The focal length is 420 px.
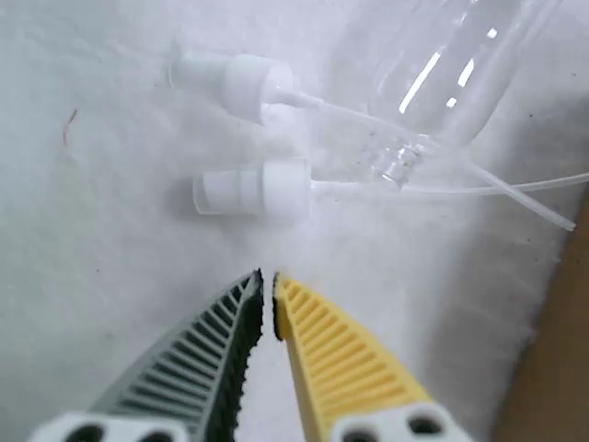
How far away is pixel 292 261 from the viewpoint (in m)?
0.157

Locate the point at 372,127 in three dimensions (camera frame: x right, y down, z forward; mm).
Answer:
(32, -33, 158)

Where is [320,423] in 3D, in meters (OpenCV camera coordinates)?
(0.006, 0.039, 0.079)

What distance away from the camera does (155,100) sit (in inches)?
6.23

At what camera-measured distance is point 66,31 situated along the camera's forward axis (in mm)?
158

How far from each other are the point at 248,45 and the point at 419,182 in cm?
8.3

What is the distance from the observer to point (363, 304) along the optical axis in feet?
0.515

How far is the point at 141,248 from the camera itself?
0.515ft

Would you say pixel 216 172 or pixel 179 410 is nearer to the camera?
pixel 179 410

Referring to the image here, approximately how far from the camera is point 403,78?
15.9 cm

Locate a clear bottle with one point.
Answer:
(450, 74)

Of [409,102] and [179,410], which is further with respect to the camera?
[409,102]

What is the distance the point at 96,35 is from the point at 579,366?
7.91 inches

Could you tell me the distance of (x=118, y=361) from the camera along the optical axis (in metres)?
0.156

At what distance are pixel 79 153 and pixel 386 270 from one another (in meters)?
0.124

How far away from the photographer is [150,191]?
158 mm
